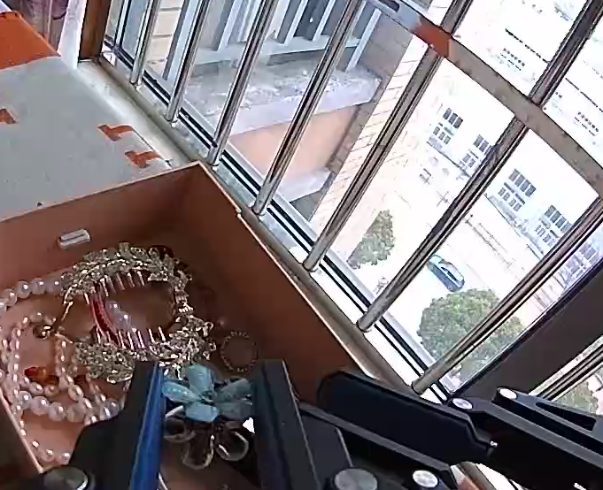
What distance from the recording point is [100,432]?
0.293 ft

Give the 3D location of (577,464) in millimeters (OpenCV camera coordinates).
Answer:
(92, 69, 150)

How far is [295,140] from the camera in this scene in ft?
2.372

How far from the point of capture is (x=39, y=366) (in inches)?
7.85

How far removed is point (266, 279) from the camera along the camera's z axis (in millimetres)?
240

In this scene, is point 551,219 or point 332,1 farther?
point 332,1

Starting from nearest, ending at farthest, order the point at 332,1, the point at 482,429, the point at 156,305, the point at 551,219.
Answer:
the point at 482,429 < the point at 156,305 < the point at 551,219 < the point at 332,1

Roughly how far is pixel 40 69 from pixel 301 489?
34.8 cm

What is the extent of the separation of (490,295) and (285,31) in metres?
0.422

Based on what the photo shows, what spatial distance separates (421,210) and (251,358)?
43.8 centimetres

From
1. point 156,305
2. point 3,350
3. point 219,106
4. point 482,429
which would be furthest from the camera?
point 219,106

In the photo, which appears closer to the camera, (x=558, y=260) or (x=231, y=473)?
(x=231, y=473)

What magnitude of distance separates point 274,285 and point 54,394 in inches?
4.12

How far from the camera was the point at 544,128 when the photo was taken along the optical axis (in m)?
0.490

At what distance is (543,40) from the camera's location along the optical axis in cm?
46.8

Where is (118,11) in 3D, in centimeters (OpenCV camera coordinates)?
(-32.6, -43.7, 90.2)

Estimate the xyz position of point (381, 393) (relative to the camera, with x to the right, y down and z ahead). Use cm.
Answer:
(2.7, 4.8, 17.3)

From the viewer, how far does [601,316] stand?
536mm

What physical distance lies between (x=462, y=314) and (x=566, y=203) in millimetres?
201

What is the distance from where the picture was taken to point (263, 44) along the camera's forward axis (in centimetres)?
71.4

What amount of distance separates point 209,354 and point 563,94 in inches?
17.03

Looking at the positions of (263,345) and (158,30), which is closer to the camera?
(263,345)

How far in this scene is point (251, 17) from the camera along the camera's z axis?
0.732 metres
